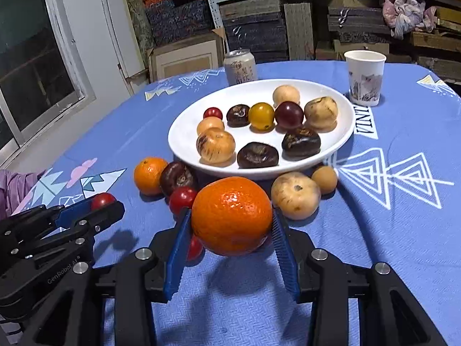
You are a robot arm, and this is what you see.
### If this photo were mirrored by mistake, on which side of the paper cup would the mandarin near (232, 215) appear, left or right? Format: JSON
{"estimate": "right"}

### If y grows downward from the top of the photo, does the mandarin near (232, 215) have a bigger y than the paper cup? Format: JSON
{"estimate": "yes"}

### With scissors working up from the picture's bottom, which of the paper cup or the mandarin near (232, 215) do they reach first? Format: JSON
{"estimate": "the mandarin"}

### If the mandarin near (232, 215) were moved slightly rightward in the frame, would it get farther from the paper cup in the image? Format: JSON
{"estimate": "no"}

